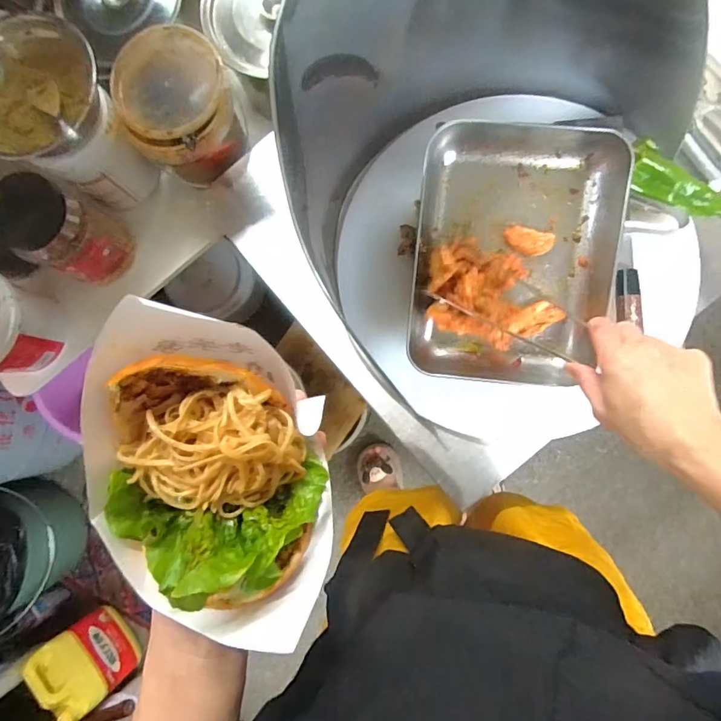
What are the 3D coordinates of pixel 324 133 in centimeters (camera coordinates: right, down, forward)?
(-4.1, -25.8, 53.8)

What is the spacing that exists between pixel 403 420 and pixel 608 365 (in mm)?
241

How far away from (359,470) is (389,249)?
0.85 m

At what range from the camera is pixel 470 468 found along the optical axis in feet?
1.78

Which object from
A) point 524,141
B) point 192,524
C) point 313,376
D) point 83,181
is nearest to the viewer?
point 192,524

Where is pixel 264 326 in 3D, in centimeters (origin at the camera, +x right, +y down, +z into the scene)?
(-24.5, -8.7, 121.2)

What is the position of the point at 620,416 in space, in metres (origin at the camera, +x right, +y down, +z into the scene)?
(0.198, 0.043, 0.361)

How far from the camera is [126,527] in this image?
233 millimetres

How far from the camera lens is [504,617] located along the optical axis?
0.31 m

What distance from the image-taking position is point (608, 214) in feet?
1.55

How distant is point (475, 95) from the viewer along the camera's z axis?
1.773 feet

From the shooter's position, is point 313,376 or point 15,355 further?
point 313,376

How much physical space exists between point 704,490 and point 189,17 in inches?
27.81

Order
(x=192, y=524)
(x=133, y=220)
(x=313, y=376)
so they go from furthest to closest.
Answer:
(x=313, y=376) > (x=133, y=220) > (x=192, y=524)

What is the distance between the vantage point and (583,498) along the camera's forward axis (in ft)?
4.26

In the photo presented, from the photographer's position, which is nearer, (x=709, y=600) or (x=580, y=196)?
(x=580, y=196)

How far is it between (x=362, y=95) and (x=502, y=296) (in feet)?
0.90

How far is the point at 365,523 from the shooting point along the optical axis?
572 millimetres

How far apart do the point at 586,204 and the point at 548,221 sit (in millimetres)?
39

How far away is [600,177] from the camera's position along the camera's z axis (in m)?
0.48

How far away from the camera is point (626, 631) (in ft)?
1.31

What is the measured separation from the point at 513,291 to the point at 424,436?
189 mm

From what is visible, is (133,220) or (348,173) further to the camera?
(133,220)
